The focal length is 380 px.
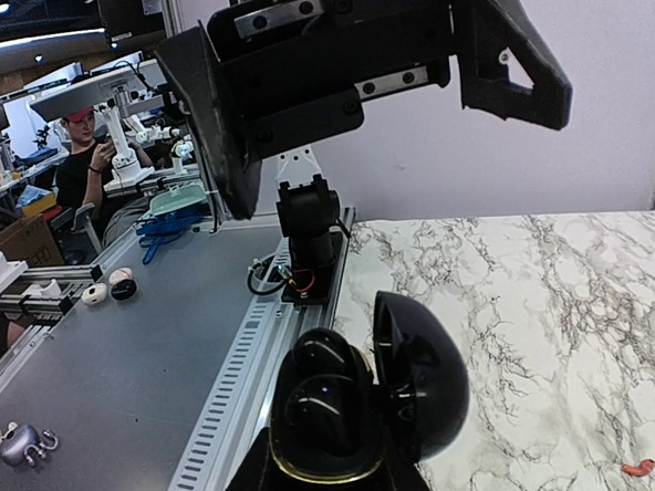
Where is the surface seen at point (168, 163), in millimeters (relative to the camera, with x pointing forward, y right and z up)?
(1252, -561, 293)

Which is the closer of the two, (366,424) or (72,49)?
(366,424)

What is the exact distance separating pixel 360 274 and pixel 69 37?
5.339 meters

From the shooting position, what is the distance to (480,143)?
2.217 feet

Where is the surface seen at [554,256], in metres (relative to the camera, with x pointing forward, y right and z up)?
(0.540, 0.365, -0.016)

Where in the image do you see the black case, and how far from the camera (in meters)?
[343,419], 0.072 meters

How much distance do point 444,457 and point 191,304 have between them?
0.428m

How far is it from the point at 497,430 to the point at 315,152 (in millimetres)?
589

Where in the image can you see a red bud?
(638,468)

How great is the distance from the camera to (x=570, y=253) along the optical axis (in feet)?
1.767

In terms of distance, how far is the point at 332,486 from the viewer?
0.214 feet

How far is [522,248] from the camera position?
1.889ft

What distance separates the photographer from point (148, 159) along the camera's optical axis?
1270mm

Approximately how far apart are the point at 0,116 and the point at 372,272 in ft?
9.177

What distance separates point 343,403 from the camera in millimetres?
75

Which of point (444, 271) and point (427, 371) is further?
point (444, 271)

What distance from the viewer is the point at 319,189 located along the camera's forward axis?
1.703 ft

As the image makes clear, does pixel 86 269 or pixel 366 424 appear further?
pixel 86 269

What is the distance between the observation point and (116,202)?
1406 millimetres
